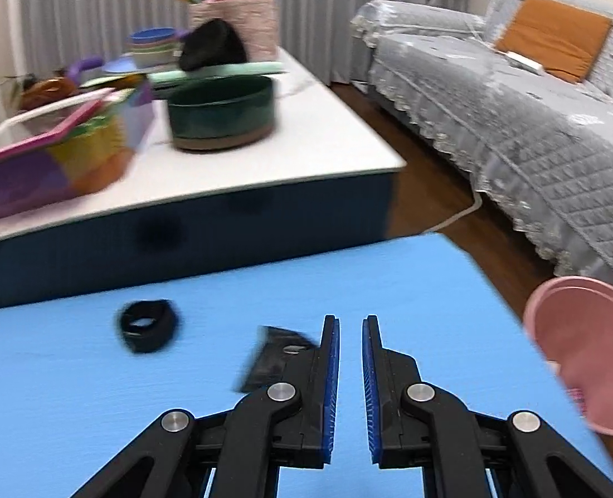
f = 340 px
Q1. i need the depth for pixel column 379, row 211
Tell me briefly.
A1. The camera is 36.5 cm from pixel column 379, row 211.

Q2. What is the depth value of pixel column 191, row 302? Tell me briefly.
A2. Depth: 33.1 cm.

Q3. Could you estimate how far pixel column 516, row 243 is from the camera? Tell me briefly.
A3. Roughly 84.7 cm from the viewpoint.

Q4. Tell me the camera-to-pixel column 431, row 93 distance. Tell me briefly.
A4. 106.7 cm or so.

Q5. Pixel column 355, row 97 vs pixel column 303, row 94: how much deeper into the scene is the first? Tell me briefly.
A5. by 129.9 cm

